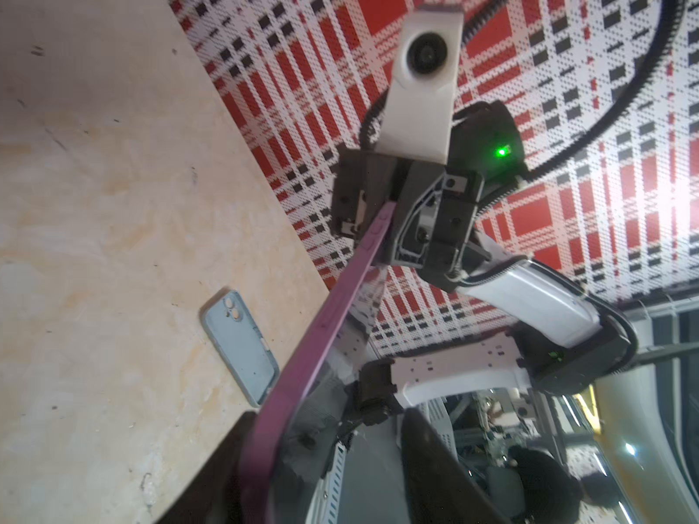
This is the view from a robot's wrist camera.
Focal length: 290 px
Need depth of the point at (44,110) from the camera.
Around 0.268 m
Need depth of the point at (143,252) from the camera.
Around 0.319 m
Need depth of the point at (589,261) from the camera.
Around 0.696 m
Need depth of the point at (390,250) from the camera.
Around 0.142 m
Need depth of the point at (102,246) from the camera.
Around 0.282 m
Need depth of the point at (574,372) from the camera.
Around 0.391 m
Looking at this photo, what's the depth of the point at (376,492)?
Around 0.630 m
